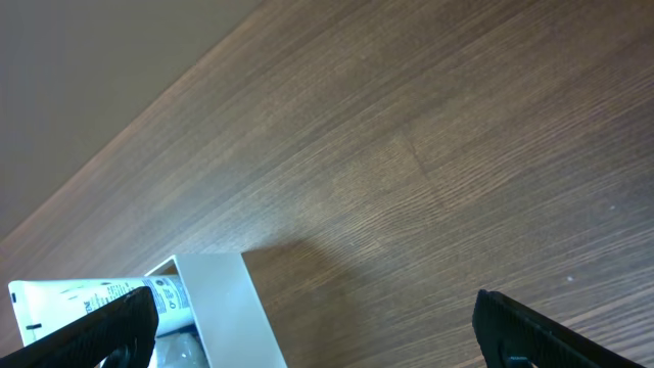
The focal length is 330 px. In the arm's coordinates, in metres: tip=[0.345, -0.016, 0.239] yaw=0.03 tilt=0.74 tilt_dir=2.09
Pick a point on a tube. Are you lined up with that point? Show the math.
Tube: pixel (51, 303)
Going straight down, the gripper lands at: (427, 269)
Gap right in the image ≈ -0.239 m
Gap up in the image ≈ -0.022 m
Image right, in the arm's axes = (cos(yaw), sin(yaw)) = (cos(0.03), sin(0.03)) = (1.000, 0.030)
Image up, in the arm's axes = (-sin(yaw), cos(yaw)) = (-0.030, 1.000)
Move = gap right × image right + gap up × image up = -0.239 × (1.000, 0.030) + (-0.022) × (-0.030, 1.000) = (-0.238, -0.029) m
Goal = tip + move = (0.345, -0.016) + (-0.238, -0.029) = (0.107, -0.045) m
Length of the move = √((-0.238)² + (-0.029)²) = 0.240 m
Lined up (within 0.02 m)? 0.240 ≥ 0.02, so no
